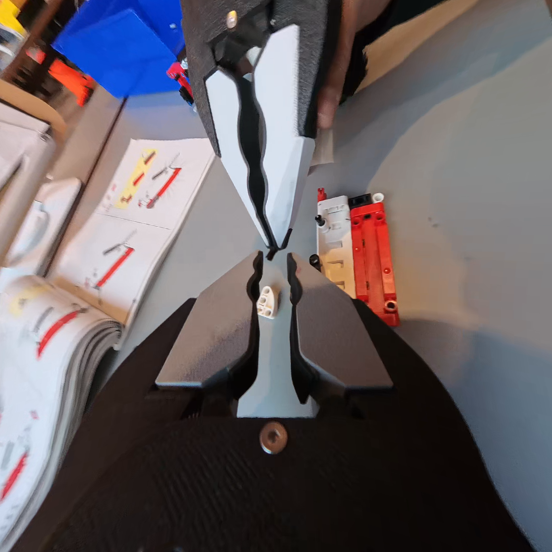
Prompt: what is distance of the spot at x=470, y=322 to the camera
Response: 13.3 centimeters

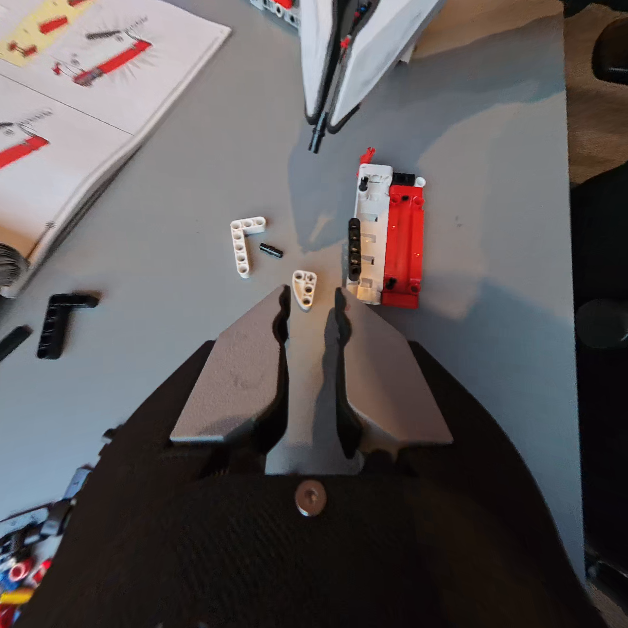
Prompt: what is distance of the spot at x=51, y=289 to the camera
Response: 16.9 centimeters

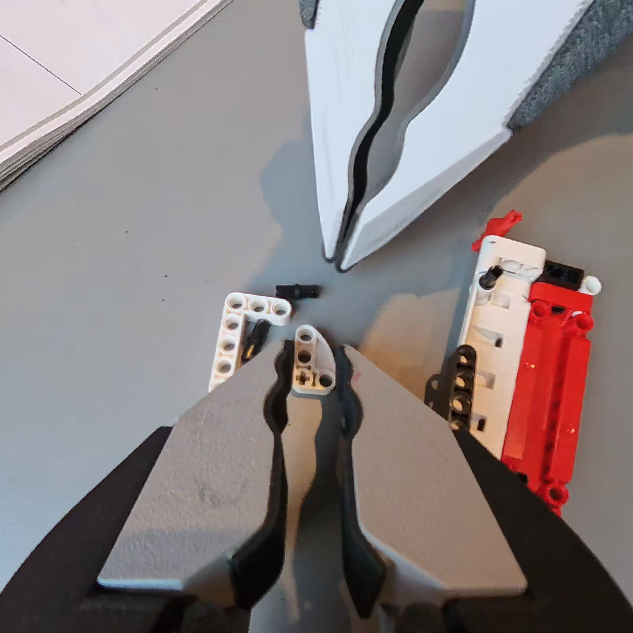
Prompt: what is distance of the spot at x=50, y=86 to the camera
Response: 18.7 centimeters

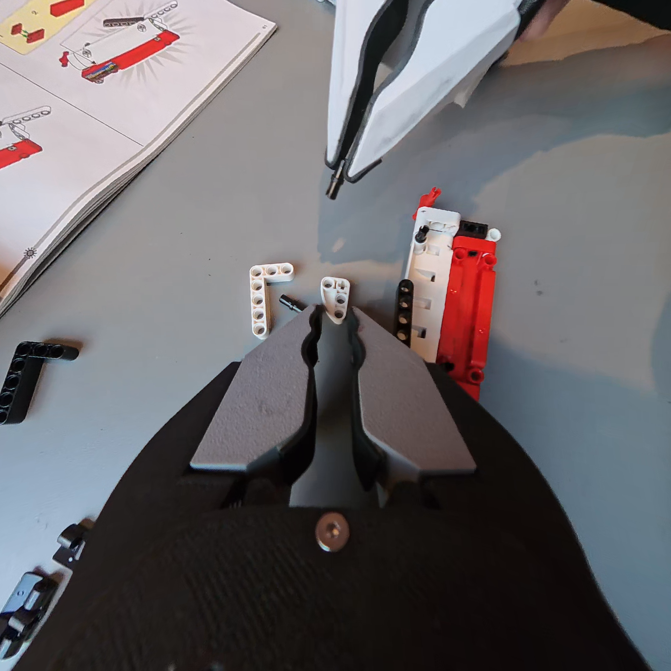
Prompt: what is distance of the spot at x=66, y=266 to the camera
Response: 15.6 centimeters

